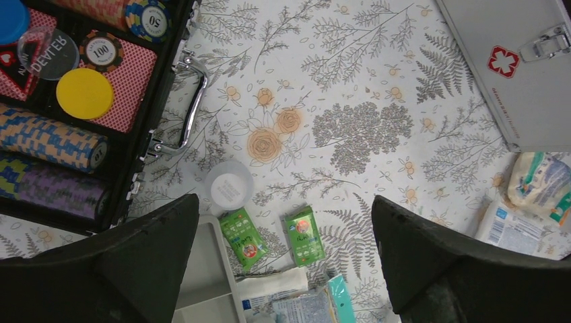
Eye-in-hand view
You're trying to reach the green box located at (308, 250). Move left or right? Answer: right
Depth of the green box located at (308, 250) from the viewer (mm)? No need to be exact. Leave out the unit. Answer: 334
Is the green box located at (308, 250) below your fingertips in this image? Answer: yes
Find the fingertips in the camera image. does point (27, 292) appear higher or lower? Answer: lower
